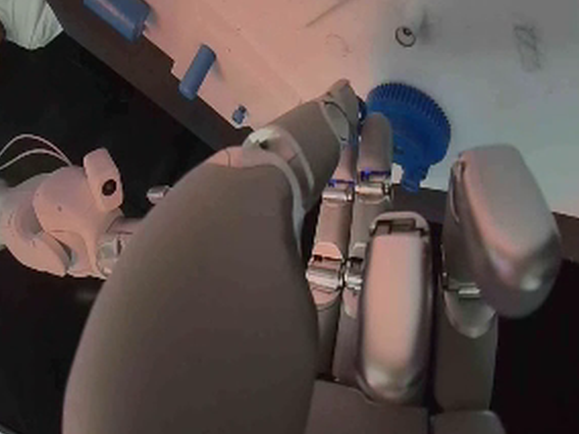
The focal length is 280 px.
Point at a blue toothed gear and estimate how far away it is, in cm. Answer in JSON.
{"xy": [423, 133], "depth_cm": 15.3}
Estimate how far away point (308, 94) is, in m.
0.218
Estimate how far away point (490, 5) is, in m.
0.079
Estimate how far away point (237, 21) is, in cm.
18.1
